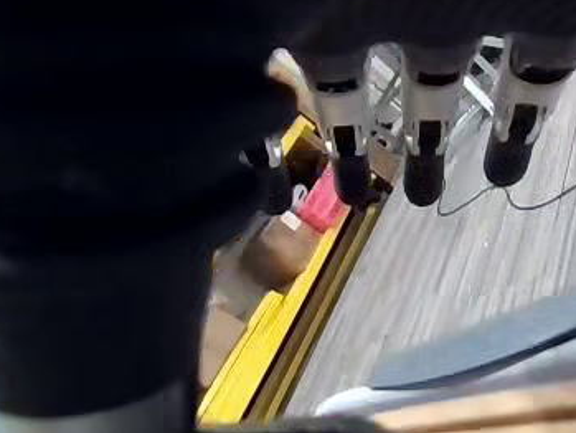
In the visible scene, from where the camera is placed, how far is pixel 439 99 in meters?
0.140

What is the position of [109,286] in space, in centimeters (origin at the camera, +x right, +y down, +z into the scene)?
(-2.2, 0.9, 6.8)

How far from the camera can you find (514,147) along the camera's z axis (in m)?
0.147

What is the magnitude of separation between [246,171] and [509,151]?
0.328 feet

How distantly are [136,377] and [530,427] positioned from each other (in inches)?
4.00

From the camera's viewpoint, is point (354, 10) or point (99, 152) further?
point (354, 10)

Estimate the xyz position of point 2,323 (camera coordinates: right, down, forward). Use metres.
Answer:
(-0.035, 0.013, 0.068)

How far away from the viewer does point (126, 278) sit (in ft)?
0.223

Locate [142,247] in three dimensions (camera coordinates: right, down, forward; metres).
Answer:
(-0.018, 0.004, 0.067)

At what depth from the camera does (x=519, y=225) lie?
3.741 feet

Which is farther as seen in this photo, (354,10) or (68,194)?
(354,10)

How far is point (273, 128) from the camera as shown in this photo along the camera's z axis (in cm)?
7.5

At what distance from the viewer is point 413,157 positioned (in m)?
0.170

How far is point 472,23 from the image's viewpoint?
0.296 feet

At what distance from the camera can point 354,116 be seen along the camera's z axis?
0.150 m

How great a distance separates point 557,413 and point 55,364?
0.113 metres

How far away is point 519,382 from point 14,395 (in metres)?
0.126

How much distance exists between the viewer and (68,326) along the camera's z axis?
69 mm

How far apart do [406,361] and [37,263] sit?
0.605 ft
